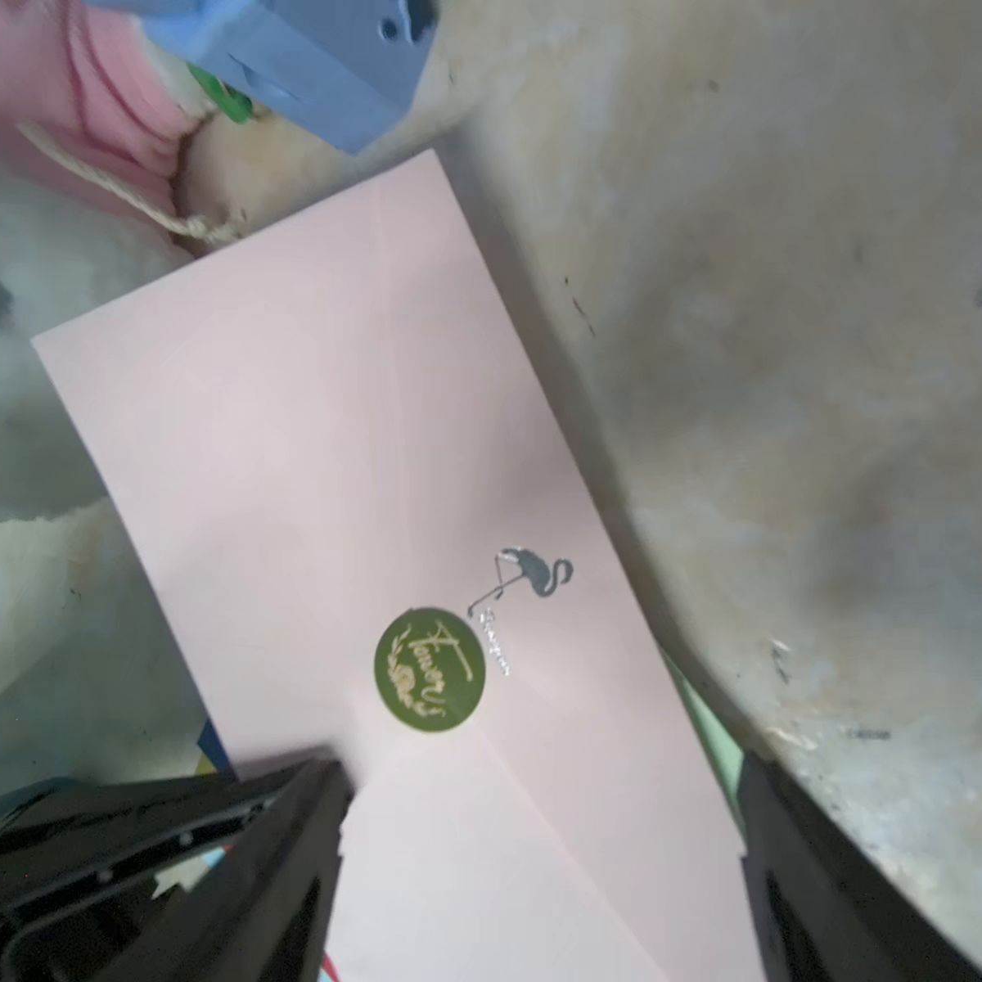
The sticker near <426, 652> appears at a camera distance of 13.7 centimeters.
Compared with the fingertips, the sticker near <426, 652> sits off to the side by 2.5 centimeters left.
